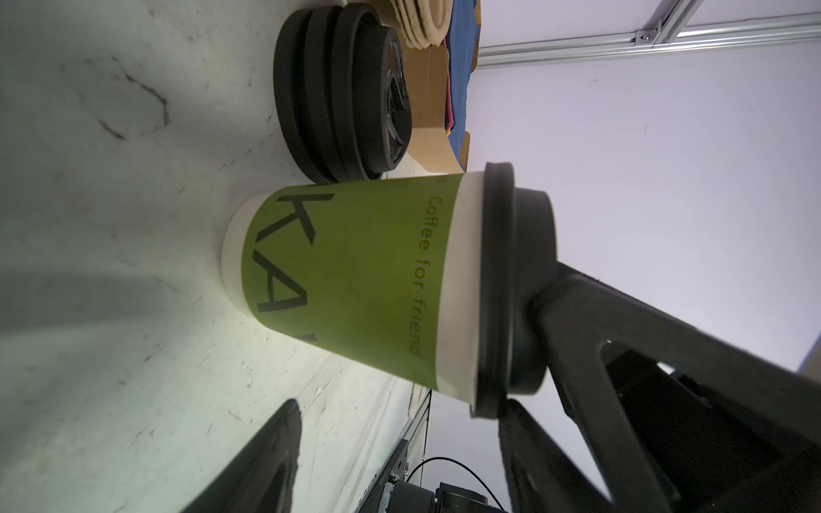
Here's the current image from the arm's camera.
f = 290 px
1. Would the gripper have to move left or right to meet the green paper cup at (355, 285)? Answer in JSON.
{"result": "left"}
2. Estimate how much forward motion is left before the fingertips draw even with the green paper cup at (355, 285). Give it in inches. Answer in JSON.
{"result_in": 0.6}
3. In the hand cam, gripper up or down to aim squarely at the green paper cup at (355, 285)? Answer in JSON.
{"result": "up"}
